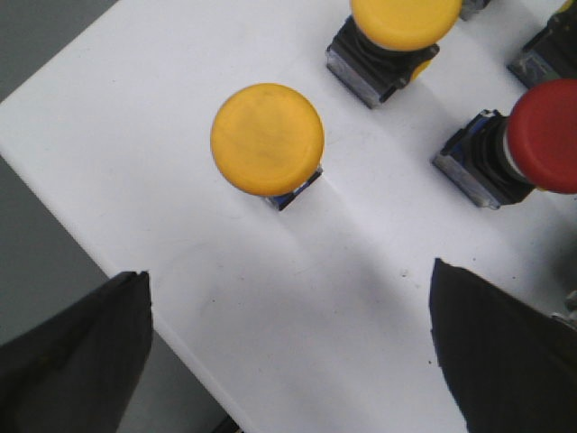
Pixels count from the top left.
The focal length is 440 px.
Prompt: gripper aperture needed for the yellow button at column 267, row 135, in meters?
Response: Probably around 0.037 meters.

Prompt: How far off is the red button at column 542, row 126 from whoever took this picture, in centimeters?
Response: About 14.4 centimeters from the camera.

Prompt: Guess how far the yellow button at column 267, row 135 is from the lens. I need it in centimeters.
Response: Roughly 14.4 centimeters from the viewpoint.

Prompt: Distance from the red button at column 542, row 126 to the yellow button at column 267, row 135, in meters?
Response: I'd say 0.089 meters.

